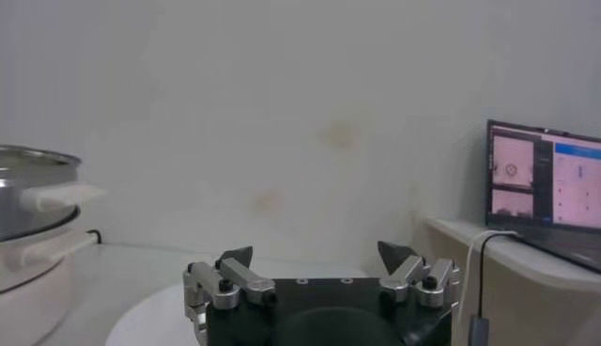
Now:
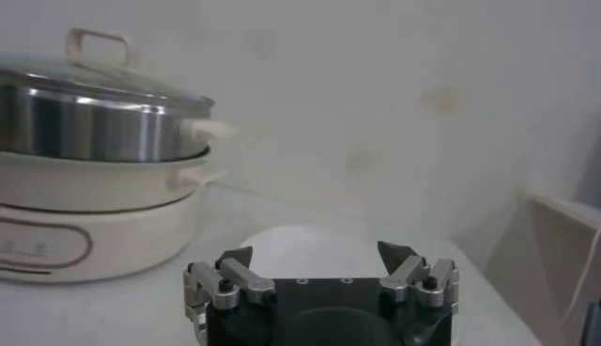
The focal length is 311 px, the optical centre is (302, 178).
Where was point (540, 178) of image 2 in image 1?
[427, 202]
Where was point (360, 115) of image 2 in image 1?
[260, 158]
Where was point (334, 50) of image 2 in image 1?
[229, 97]
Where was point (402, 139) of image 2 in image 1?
[303, 178]
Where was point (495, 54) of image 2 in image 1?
[374, 96]
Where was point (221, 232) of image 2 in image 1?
[104, 303]
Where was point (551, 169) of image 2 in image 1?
[435, 194]
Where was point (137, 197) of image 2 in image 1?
out of view
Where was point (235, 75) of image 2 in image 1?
[125, 126]
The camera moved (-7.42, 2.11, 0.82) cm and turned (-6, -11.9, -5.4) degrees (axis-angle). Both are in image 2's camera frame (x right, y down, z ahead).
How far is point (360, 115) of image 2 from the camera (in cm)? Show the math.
Match in image 1: (260, 158)
Lens distortion: small
With the camera's turn undone = (260, 158) rotated by (6, 11.9, 5.4) degrees = (328, 124)
Disparity in x = 328 - 360 = -32 px
Pixels from centre = 328 - 302 = 26 px
Depth = (focal length * move right - pixels from centre * move ahead) / disparity = (311 * (-7.42) - 26 * 0.82) / (-32) = (-2307.62 - 21.32) / (-32) = -2328.94 / (-32) = 72.8 cm
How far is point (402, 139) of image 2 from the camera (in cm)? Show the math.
Match in image 1: (303, 178)
Lens distortion: small
With the camera's turn undone = (303, 178) rotated by (6, 11.9, 5.4) degrees = (370, 148)
Disparity in x = 370 - 402 = -32 px
Pixels from centre = 370 - 302 = 68 px
Depth = (focal length * move right - pixels from centre * move ahead) / disparity = (311 * (-7.42) - 68 * 0.82) / (-32) = (-2307.62 - 55.76) / (-32) = -2363.38 / (-32) = 73.9 cm
